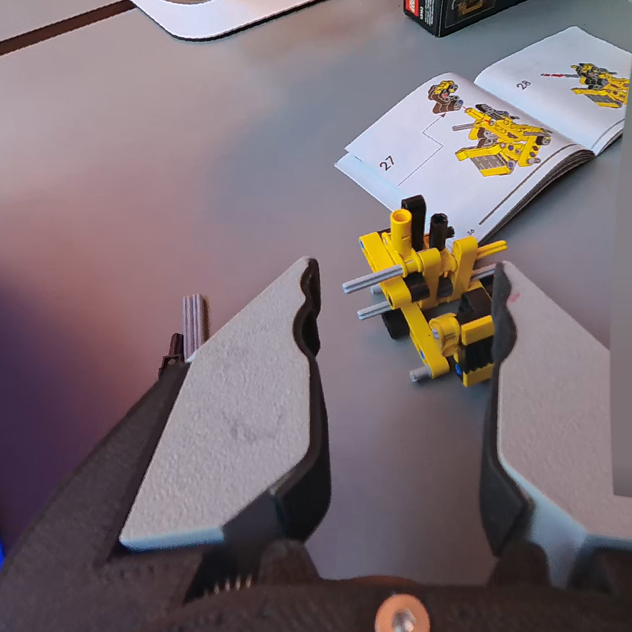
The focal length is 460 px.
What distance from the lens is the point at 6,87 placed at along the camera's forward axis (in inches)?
13.84

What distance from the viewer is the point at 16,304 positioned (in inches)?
9.68

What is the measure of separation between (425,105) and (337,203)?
81mm

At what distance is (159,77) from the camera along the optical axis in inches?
13.39

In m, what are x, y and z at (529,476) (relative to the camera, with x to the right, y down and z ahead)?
(0.033, 0.024, 0.065)

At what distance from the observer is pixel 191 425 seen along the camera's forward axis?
85 millimetres

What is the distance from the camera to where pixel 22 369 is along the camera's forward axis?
22.5cm

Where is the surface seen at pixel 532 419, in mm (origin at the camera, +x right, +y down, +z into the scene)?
(38, 18, 74)

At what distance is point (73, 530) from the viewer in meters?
0.071

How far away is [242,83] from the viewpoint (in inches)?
12.84

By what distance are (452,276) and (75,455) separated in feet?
0.541

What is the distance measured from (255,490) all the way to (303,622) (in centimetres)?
2.2

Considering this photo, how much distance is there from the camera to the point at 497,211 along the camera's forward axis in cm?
21.7

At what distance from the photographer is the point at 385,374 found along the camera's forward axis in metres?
0.195

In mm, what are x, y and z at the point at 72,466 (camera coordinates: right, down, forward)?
(-87, 56, 198)
